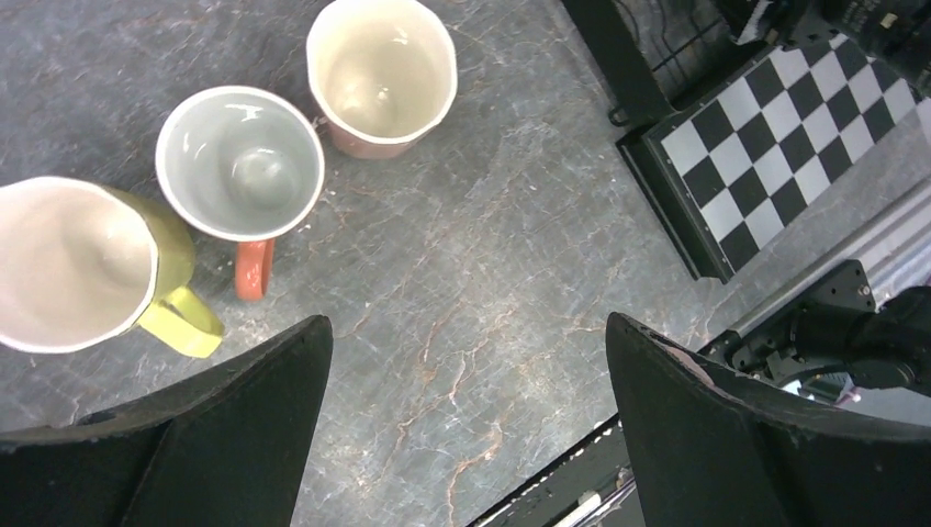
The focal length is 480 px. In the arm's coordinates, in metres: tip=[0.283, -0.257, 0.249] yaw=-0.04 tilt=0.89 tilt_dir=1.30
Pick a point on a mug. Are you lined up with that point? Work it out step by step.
Mug: at (98, 247)
Where the gripper would land if it went straight down: (387, 283)
Offset right in the image ≈ -0.188 m
Offset up in the image ≈ 0.028 m
Image right, in the arm's axes = (cos(yaw), sin(yaw)) = (cos(-0.04), sin(-0.04)) = (0.999, -0.040)
Image up, in the arm's axes = (-sin(yaw), cos(yaw)) = (0.040, 0.999)
Move = offset right * image right + offset up * image up = -0.188 * (0.999, -0.040) + 0.028 * (0.040, 0.999) = (-0.187, 0.035) m
Goal = tip + move = (0.283, -0.257) + (-0.187, 0.035) = (0.096, -0.222) m
Length of the move = sqrt((-0.187)^2 + 0.035^2) = 0.190 m
Lined up (within 0.02 m)? 0.190 >= 0.02, so no
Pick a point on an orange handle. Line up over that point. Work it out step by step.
Orange handle: at (254, 251)
Where the gripper would land if it went straight down: (387, 283)
Offset right in the image ≈ -0.085 m
Offset up in the image ≈ 0.025 m
Image right, in the arm's axes = (cos(yaw), sin(yaw)) = (cos(-0.04), sin(-0.04)) = (0.999, -0.040)
Image up, in the arm's axes = (-sin(yaw), cos(yaw)) = (0.040, 0.999)
Move = offset right * image right + offset up * image up = -0.085 * (0.999, -0.040) + 0.025 * (0.040, 0.999) = (-0.084, 0.028) m
Goal = tip + move = (0.283, -0.257) + (-0.084, 0.028) = (0.199, -0.229) m
Length of the move = sqrt((-0.084)^2 + 0.028^2) = 0.089 m
Lined up to begin with (within 0.02 m)? 0.089 >= 0.02, so no
